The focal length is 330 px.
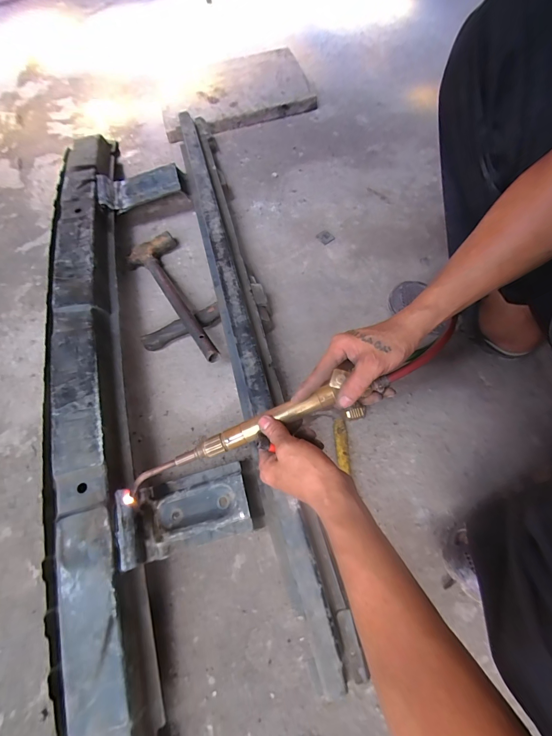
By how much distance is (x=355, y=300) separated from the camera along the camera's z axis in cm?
68.1

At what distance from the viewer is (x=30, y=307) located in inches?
27.48

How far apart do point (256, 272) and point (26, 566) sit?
65.1 centimetres

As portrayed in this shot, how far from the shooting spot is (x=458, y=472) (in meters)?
0.53

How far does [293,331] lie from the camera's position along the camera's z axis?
2.159 feet

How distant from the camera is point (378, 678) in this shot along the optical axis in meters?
0.21

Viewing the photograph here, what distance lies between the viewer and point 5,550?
1.675ft

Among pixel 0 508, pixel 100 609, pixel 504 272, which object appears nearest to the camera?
pixel 504 272

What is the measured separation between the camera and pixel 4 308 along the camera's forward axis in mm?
694

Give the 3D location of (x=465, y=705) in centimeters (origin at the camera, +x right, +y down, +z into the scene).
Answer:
(10.5, 18.7, 18.1)

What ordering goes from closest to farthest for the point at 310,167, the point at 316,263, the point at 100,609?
1. the point at 100,609
2. the point at 316,263
3. the point at 310,167

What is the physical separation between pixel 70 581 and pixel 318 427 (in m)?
0.40

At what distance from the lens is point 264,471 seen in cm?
36.3

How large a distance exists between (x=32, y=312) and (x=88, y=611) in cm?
58.5

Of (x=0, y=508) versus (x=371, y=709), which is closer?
(x=371, y=709)

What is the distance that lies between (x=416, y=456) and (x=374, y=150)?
79.9cm

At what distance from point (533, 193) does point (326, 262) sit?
42.5cm

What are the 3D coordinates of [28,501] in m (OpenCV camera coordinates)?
(-0.410, 0.220, 0.540)

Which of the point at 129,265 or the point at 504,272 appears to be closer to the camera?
the point at 504,272

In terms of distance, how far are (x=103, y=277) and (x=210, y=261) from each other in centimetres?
20.4

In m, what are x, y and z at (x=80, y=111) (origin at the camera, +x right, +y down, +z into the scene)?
(-0.595, -0.782, 0.991)

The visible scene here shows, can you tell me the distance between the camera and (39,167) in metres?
0.89
